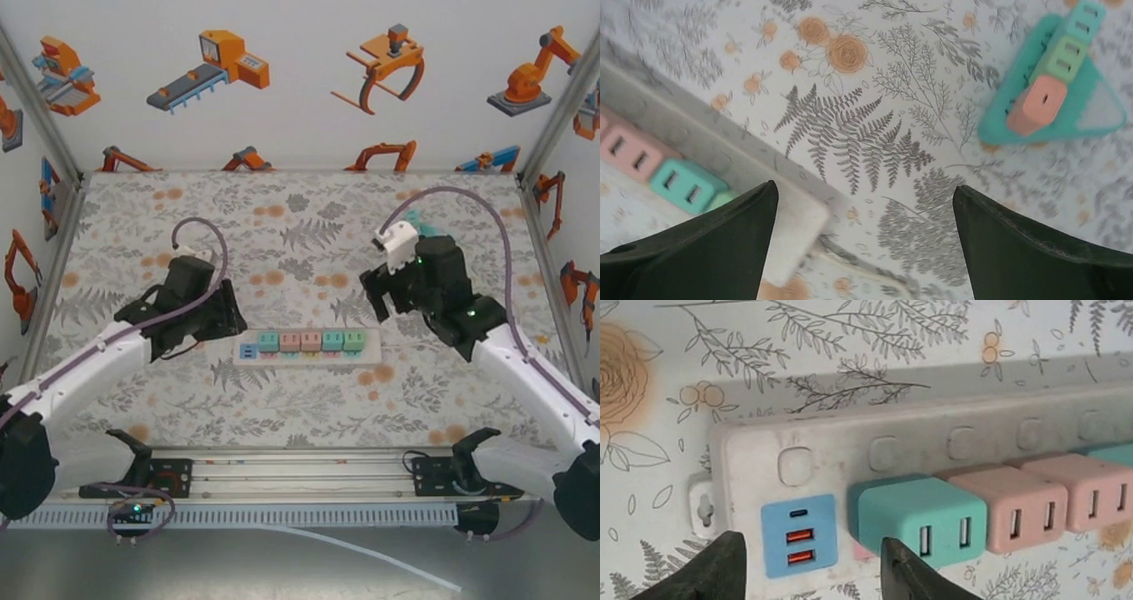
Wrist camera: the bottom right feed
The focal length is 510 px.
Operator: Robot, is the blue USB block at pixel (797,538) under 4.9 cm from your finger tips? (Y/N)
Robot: N
